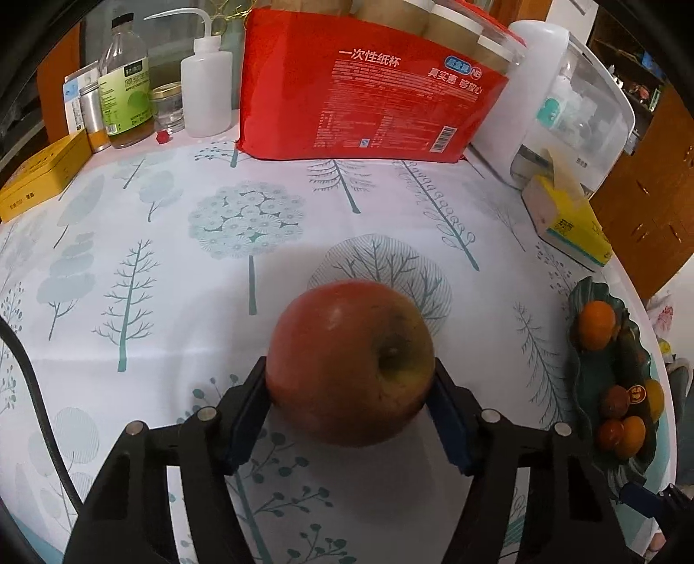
Question: Which would the camera see as farther away: point (198, 325) or point (422, 261)? Answer in JSON.
Answer: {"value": "point (422, 261)"}

Question: depth of point (248, 153)
I need it in millimetres. Answer in JSON.
Answer: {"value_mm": 220}

Question: How far off is point (520, 205) from whoever took this picture? I need it in millimetres. Answer in JSON.
Answer: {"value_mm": 289}

Question: I need to know which of point (207, 290) and point (492, 319) is farther from the camera. Answer in JSON.
Answer: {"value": "point (492, 319)"}

Question: How distant is point (492, 319) from point (198, 325)? I need it in millimetres. Answer in JSON.
Answer: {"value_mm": 188}

